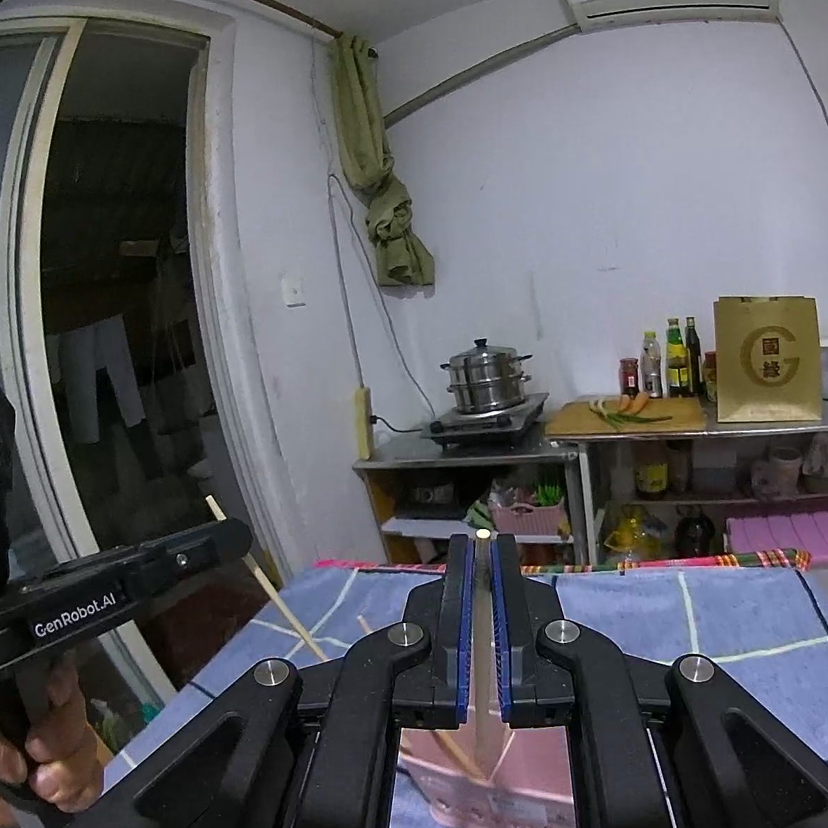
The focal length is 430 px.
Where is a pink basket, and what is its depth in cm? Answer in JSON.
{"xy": [521, 518], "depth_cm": 125.6}
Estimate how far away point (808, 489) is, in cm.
112.4
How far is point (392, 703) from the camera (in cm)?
6.4
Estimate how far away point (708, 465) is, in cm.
130.0
